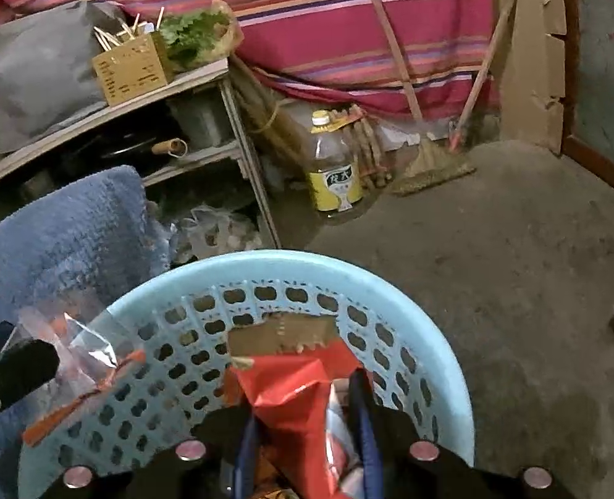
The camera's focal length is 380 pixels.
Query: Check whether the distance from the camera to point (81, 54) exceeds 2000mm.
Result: No
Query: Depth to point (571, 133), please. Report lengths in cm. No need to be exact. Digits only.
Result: 118
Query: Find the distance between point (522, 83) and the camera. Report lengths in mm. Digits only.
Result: 1242
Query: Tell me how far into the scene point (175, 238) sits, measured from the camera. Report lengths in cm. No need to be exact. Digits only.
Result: 54
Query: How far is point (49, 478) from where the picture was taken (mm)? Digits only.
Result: 154
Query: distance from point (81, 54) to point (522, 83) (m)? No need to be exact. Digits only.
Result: 1.50
